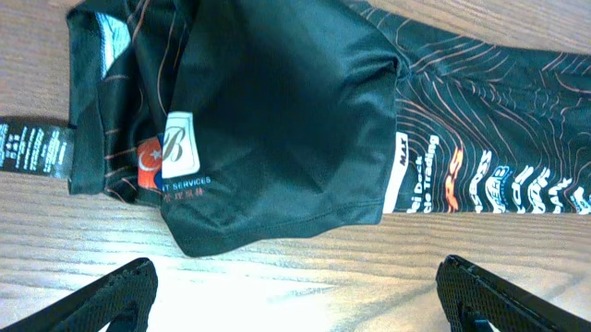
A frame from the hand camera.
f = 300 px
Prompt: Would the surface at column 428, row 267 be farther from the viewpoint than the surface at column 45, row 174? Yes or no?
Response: Yes

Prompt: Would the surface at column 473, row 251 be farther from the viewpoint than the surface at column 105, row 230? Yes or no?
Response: Yes

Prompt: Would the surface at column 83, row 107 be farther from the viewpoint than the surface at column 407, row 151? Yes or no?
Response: No

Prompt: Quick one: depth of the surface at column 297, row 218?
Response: Approx. 20.3 cm

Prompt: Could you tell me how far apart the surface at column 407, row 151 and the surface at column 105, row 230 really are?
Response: Approx. 23.0 cm

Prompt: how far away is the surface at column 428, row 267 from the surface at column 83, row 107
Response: Approx. 29.0 cm

